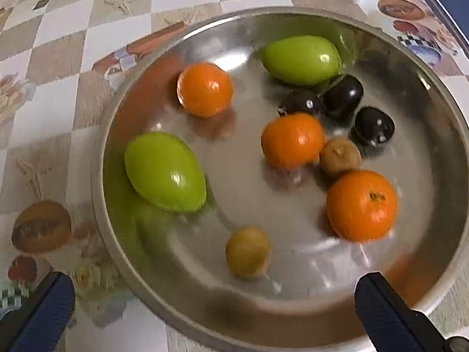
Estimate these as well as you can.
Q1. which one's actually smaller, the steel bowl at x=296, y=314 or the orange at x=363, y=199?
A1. the orange

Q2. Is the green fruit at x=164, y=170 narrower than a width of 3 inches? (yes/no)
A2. yes

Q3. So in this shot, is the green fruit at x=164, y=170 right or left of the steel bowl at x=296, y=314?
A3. left

